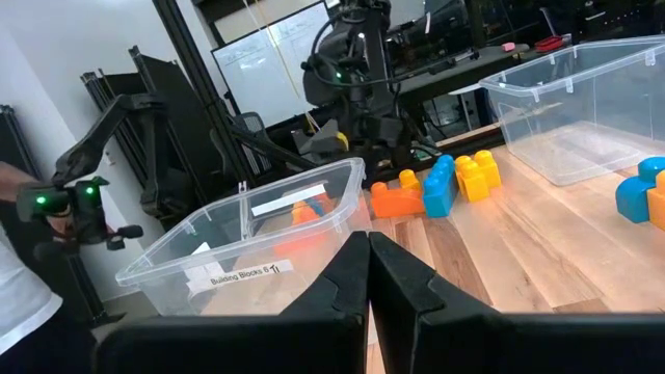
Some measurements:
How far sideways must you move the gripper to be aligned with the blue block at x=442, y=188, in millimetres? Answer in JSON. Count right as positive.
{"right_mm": 148}
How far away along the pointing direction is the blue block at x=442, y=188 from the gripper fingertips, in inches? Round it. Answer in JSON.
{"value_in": 15}
